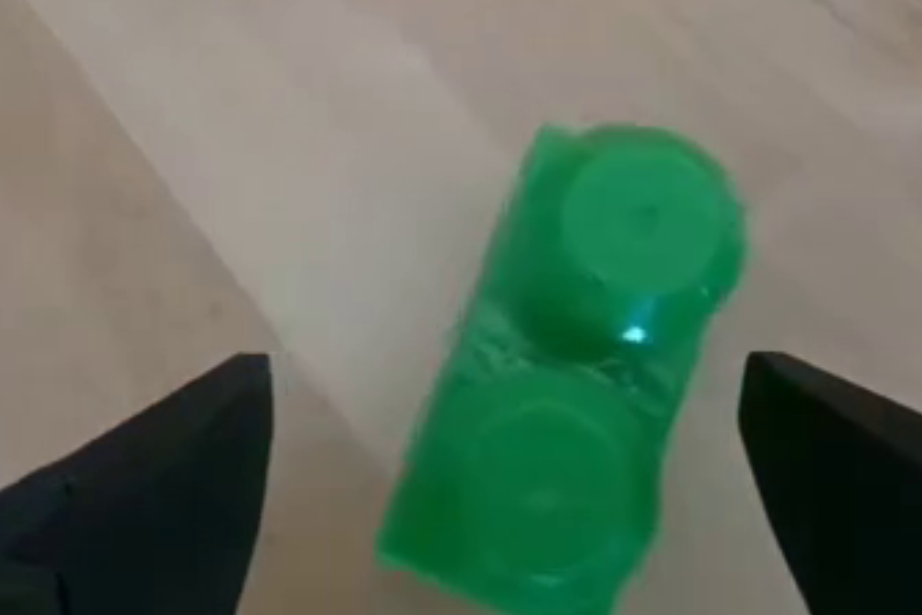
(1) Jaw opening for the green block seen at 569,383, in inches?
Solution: Around 1.2 inches, I'd say.
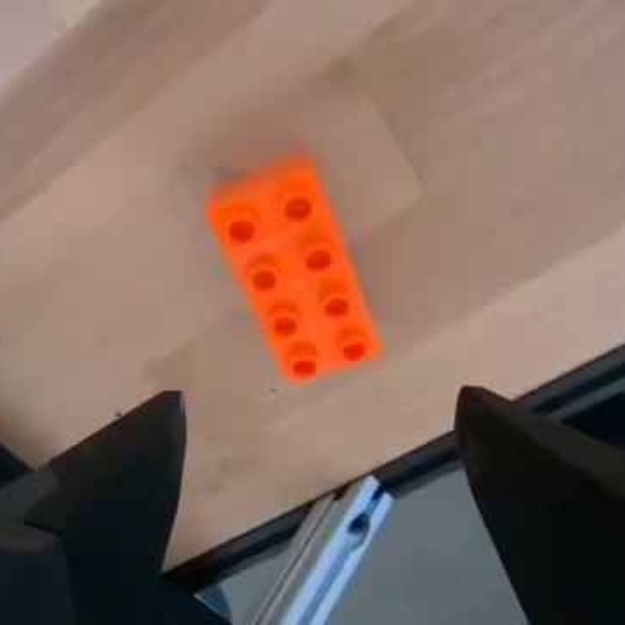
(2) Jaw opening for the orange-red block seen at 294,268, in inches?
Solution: Around 1.2 inches, I'd say.
